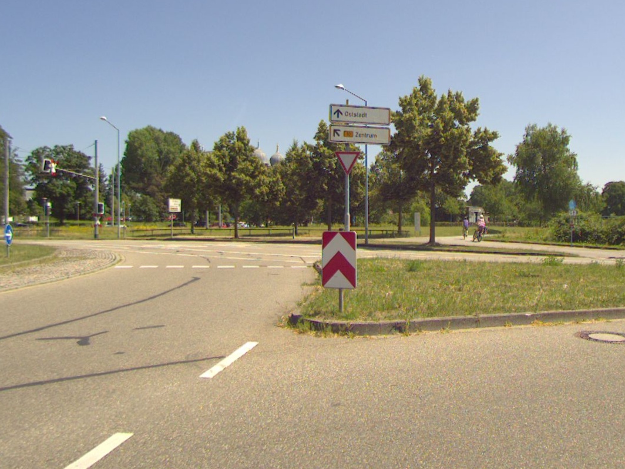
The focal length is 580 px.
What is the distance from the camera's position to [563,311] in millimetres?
8342

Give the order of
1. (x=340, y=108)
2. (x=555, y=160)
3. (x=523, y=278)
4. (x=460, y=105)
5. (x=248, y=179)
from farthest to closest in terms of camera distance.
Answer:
(x=555, y=160)
(x=248, y=179)
(x=460, y=105)
(x=340, y=108)
(x=523, y=278)

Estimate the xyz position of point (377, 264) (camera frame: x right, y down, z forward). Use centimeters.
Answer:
(164, 73, 1439)

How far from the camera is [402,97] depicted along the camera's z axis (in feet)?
116

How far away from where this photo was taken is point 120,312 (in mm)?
8595

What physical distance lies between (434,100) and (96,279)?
1066 inches

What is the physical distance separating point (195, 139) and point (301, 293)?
54660mm

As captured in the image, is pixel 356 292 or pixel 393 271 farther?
pixel 393 271

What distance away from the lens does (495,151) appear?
37.0m

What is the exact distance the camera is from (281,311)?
350 inches

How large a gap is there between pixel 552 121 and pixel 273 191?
101 feet

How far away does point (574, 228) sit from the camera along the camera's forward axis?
40.7 metres

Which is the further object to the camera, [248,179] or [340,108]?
[248,179]

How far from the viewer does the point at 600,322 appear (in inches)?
310

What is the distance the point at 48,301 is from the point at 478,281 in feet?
24.7

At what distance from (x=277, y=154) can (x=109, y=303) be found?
48342 mm

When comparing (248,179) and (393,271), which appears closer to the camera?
(393,271)

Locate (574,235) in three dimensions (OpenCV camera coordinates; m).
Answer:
(18.64, 0.11, 40.09)

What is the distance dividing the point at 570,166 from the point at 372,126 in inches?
1924

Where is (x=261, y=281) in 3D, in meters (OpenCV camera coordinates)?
(-1.11, 0.98, 12.89)

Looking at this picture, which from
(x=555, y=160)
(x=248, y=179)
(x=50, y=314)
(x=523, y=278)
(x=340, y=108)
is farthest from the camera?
(x=555, y=160)

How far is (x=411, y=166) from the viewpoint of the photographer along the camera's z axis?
37674 mm

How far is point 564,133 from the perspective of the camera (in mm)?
58875
